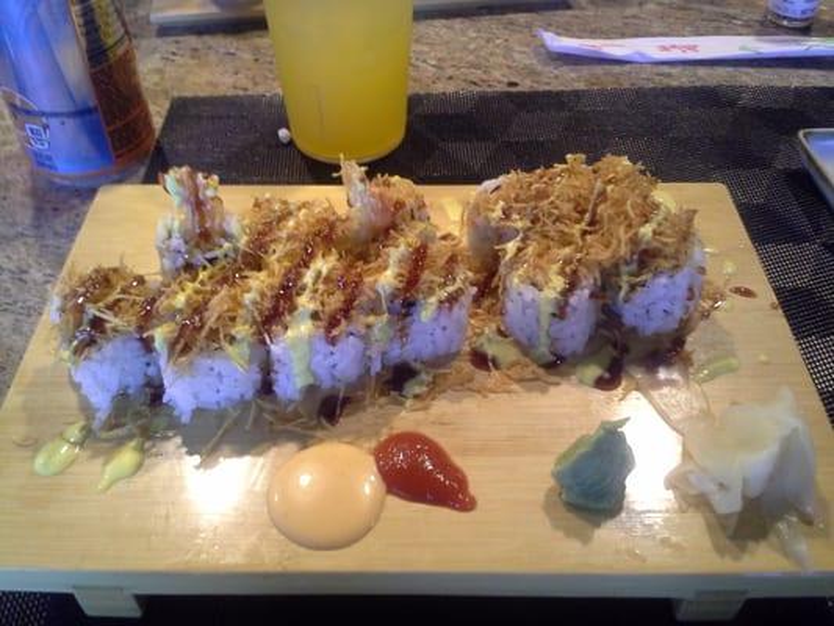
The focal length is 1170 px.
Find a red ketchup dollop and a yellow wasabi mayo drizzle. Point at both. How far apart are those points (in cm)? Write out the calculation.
Red ketchup dollop: pixel (423, 471), depth ≈ 43.9 cm
Yellow wasabi mayo drizzle: pixel (61, 449), depth ≈ 45.1 cm
Difference across the image ≈ 13.9 cm
Depth difference = 45.1 - 43.9 = 1.2 cm
Distance = √(difference across the image² + depth difference²) = √(13.9² + 1.2²) = 14.0 cm
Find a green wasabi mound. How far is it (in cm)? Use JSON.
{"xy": [595, 470], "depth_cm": 42.0}
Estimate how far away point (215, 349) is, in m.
0.445
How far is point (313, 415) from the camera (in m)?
0.465
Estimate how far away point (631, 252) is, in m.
0.473
